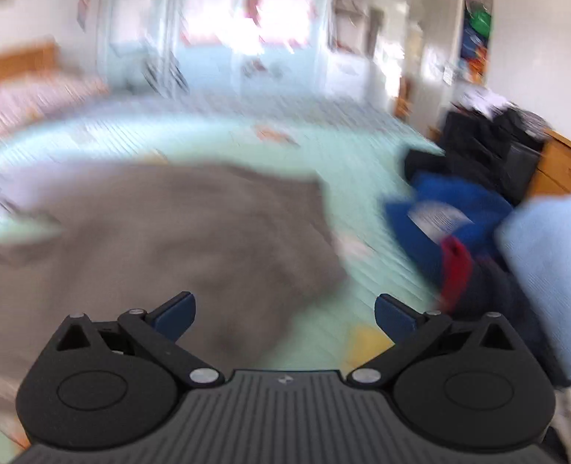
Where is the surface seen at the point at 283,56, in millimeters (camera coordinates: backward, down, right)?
(-1958, -1452, -20)

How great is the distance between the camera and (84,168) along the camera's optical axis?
421 mm

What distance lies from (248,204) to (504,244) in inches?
10.80

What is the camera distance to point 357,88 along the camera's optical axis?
209.1 cm

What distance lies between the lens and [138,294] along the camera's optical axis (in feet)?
0.683

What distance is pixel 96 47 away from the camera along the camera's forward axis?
1.680m

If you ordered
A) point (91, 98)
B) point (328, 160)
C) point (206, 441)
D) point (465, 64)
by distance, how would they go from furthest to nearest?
point (465, 64), point (91, 98), point (328, 160), point (206, 441)

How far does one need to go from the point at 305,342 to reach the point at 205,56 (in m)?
2.457

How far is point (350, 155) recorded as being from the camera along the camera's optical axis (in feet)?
1.799

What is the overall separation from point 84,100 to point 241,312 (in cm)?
161.0

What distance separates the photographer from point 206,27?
5.858 ft

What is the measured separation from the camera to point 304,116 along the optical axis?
85.4 centimetres

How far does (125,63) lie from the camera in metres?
1.883

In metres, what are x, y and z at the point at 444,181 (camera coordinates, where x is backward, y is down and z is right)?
(-0.314, -0.066, 0.208)

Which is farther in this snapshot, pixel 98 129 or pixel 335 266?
pixel 98 129

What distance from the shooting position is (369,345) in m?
0.198

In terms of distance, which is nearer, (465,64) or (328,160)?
(328,160)

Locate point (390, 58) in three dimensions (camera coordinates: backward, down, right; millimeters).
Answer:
(-2431, -1903, 1151)

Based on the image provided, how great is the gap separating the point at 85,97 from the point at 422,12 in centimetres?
325.8

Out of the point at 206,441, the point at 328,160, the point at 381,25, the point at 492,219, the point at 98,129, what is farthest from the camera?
the point at 381,25

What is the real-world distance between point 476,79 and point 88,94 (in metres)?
2.951

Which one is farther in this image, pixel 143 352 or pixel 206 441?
pixel 143 352

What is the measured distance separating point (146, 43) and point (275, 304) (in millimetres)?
2659
